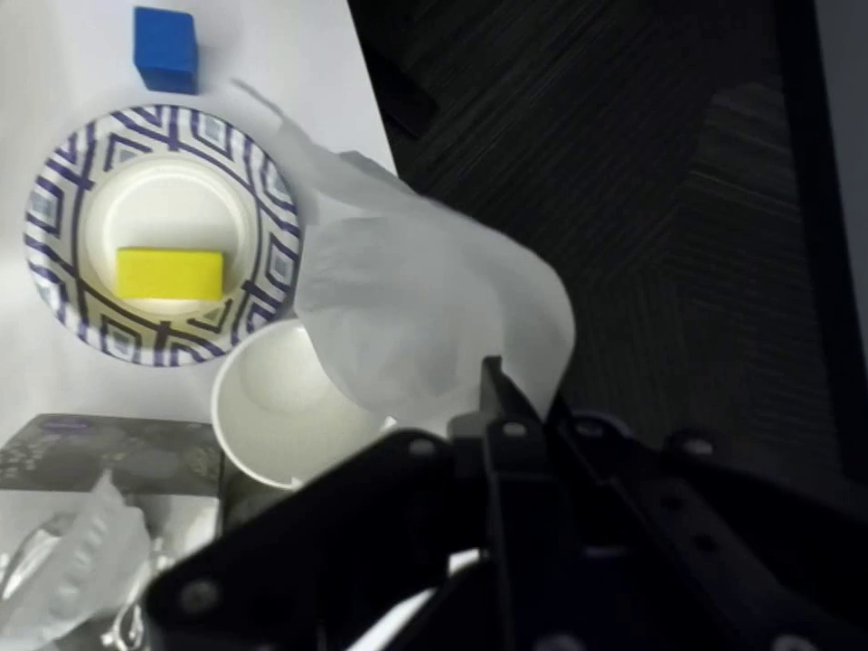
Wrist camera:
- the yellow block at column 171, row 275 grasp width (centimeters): 3.1
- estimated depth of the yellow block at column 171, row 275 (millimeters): 401
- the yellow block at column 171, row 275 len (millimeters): 62
